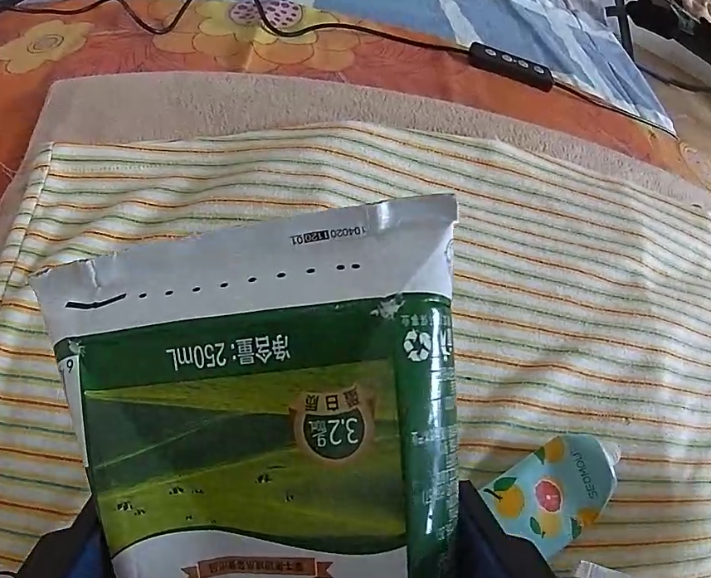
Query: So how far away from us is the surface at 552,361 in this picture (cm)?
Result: 19.4 cm
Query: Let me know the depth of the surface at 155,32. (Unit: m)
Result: 0.294 m
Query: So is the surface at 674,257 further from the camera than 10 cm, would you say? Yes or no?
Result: yes
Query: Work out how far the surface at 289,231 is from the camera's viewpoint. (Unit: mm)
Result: 90 mm
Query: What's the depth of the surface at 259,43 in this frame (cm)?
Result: 30.0 cm
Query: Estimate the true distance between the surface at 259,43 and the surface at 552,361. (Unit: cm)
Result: 25.5 cm
